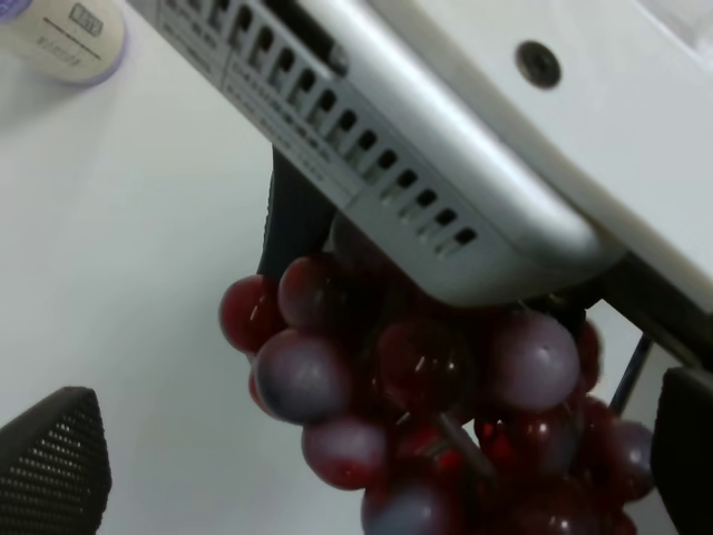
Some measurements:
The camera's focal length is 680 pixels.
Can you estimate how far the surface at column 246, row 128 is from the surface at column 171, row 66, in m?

0.063 m.

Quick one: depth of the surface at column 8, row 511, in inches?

3.6 in.

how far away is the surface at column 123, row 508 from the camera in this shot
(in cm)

43.3 cm.

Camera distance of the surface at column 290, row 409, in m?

0.132 m.

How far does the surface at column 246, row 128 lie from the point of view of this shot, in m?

0.437 m.

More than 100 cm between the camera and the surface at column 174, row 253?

No.

